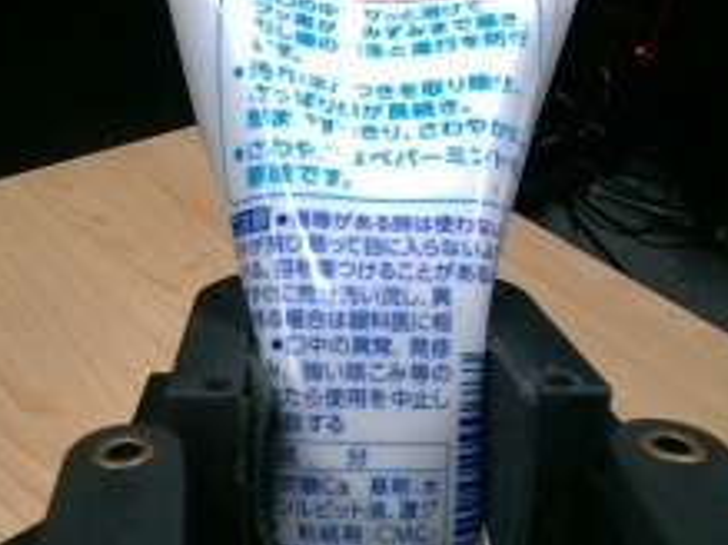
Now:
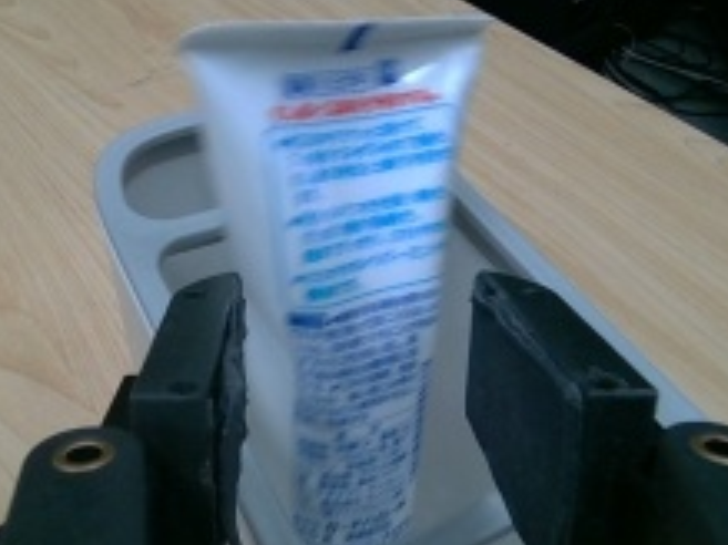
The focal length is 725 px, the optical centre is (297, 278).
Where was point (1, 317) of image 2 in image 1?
hidden
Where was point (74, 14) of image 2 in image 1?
[129, 200]
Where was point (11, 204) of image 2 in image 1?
[92, 385]
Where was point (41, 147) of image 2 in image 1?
[113, 330]
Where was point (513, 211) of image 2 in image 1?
hidden
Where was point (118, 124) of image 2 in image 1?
[177, 307]
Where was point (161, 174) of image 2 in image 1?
hidden
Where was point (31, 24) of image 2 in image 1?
[92, 210]
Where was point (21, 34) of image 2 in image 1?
[84, 220]
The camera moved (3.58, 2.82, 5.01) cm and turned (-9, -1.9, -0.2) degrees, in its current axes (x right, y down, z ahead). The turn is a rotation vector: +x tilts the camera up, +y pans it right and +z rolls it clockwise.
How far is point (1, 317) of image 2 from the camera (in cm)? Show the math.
Same point in image 1: hidden, so can't triangulate
Estimated depth ~ 27.3 cm
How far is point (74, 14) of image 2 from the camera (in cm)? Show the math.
Same point in image 1: (129, 200)
Lens distortion: small
With the camera's turn undone = (129, 200) rotated by (9, 1.9, 0.2) degrees = (150, 82)
Disparity in x = 150 - 74 = 76 px
Pixels from centre = 150 - 297 = -147 px
Depth = (focal length * move right - pixels from centre * move ahead) / disparity = (725 * 3.58 - (-147) * 5.01) / 76 = (2595.5 - (-736.47)) / 76 = 3331.97 / 76 = 43.8 cm
